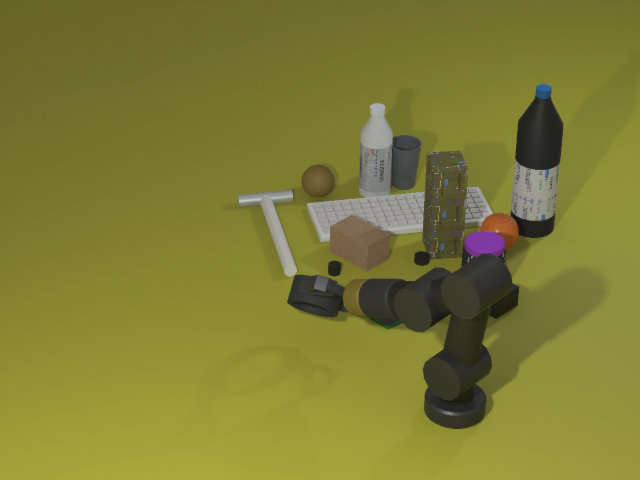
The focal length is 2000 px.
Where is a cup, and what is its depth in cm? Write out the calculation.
Location: (405, 161)
Edge pixels: (405, 189), (407, 135)
Size in pixels = sqrt((407 - 405)^2 + (189 - 135)^2) = 54 px
Actual size ≈ 11.0 cm
Distance from the camera = focal length * actual size / size in pixels = 2000 * 11.0 / 54 = 407.4 cm
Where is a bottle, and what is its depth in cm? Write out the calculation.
Location: (537, 166)
Edge pixels: (515, 159), (559, 163)
Size in pixels = sqrt((559 - 515)^2 + (163 - 159)^2) = 44 px
Actual size ≈ 8.5 cm
Distance from the camera = focal length * actual size / size in pixels = 2000 * 8.5 / 44 = 386.4 cm
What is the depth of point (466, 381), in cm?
336.0
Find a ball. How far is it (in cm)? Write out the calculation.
Location: (317, 181)
Edge pixels: (318, 165), (318, 197)
Size in pixels = 197 - 165 = 32 px
Actual size ≈ 6.4 cm
Distance from the camera = focal length * actual size / size in pixels = 2000 * 6.4 / 32 = 400.0 cm
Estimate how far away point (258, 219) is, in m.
3.972
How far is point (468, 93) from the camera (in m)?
4.437
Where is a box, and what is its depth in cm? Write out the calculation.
Location: (445, 204)
Edge pixels: (442, 258), (448, 151)
Size in pixels = sqrt((448 - 442)^2 + (258 - 151)^2) = 107 px
Actual size ≈ 21.1 cm
Distance from the camera = focal length * actual size / size in pixels = 2000 * 21.1 / 107 = 394.4 cm
